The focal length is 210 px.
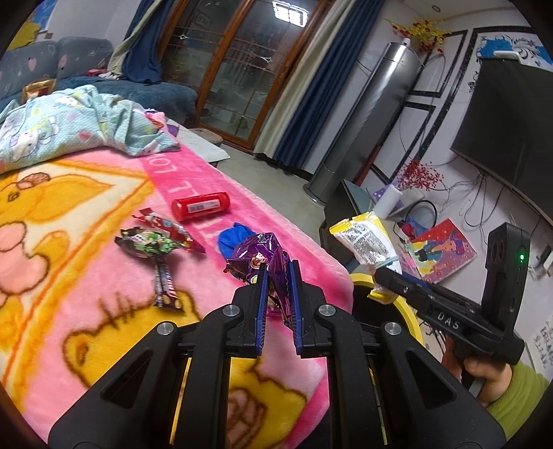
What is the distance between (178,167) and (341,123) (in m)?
2.051

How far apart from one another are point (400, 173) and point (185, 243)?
1637 millimetres

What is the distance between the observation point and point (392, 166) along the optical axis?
157.5 cm

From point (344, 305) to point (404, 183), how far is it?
42.32 inches

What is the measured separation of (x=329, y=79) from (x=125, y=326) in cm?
217.3

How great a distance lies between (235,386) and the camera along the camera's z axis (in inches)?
5.82

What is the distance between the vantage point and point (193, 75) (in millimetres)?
1962

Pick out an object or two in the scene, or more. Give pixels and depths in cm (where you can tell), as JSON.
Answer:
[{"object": "pale blue patterned quilt", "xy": [69, 128]}, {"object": "pink blanket", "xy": [103, 242], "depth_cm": 19.4}, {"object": "yellow-rimmed bin", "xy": [368, 308], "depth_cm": 48.3}, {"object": "green wrapper", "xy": [152, 242], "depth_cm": 21.3}, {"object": "red wrapper", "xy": [169, 228], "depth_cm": 24.8}, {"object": "candy bar wrapper", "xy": [166, 287], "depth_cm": 18.6}]

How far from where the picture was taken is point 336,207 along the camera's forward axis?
1.375 meters

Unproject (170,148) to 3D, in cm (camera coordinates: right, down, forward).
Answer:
(-24.7, -16.8, 43.6)

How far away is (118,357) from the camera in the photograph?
0.116 m

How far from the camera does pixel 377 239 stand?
20.5cm

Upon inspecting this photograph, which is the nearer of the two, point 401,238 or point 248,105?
point 401,238

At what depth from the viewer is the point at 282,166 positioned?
2314mm

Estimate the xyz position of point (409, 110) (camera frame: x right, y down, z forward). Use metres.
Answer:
(1.239, -1.025, 1.503)

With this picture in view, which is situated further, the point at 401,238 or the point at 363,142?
the point at 363,142

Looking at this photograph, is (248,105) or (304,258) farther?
(248,105)

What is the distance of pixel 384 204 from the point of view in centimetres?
110.8
